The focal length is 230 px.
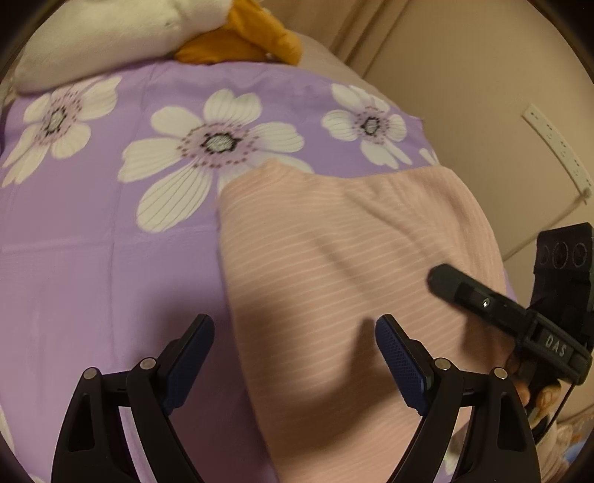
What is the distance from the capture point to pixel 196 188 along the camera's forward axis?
0.658ft

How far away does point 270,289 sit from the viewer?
0.13m

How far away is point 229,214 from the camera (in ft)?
0.54

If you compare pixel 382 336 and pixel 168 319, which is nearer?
pixel 382 336

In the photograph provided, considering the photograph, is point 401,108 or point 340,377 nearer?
point 340,377

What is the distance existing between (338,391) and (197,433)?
0.304 ft

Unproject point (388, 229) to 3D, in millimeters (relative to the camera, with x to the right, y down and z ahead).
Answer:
(64, -18, 149)

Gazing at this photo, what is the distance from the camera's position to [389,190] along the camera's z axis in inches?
6.62

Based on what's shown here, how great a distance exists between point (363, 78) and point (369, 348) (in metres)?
1.54

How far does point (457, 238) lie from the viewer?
146 mm

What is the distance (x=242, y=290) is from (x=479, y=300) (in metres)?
0.14

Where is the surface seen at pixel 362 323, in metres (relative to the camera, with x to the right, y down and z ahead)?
(0.036, 0.037, 0.118)

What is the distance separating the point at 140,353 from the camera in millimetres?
114

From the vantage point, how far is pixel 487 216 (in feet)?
2.22

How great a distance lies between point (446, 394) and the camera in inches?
1.97

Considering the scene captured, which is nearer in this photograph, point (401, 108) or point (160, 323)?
point (160, 323)

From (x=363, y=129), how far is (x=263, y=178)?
36.2 cm
